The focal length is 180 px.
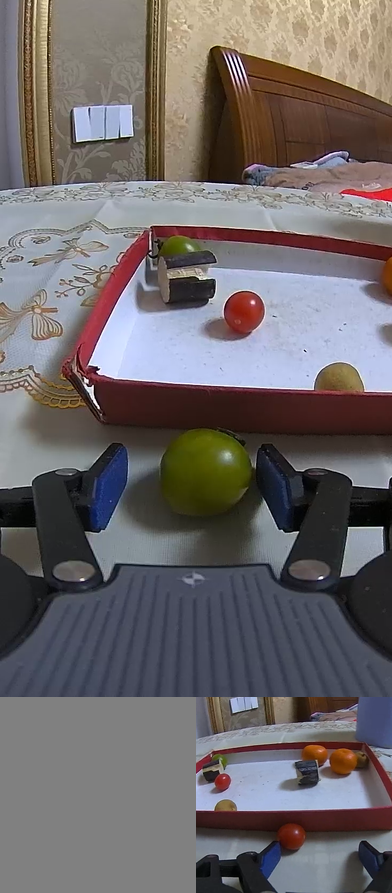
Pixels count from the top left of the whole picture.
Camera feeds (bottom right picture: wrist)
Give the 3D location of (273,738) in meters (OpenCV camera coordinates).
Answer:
(-0.064, -0.164, 0.497)

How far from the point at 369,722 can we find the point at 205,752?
464 millimetres

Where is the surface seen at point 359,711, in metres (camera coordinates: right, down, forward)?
(0.162, -0.218, 0.404)

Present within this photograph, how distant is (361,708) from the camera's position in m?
0.390

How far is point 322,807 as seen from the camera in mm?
216

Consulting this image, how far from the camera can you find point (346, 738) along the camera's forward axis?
1.464 ft

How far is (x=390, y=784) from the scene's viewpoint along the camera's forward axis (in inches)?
7.41

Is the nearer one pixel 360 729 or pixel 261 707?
pixel 360 729

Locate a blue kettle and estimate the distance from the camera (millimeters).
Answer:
(384, 702), 333 millimeters

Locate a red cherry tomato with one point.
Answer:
[291, 836]

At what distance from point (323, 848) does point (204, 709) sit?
42.50 inches

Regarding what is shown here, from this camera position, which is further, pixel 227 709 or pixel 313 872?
pixel 227 709

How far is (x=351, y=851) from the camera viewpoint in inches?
6.20

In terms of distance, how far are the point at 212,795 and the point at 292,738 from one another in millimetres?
284

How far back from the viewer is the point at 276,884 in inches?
5.44

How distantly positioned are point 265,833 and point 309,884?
0.252 ft

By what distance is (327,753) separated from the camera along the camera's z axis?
299mm

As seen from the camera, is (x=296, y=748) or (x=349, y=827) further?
(x=296, y=748)

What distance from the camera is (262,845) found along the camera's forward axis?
177 millimetres
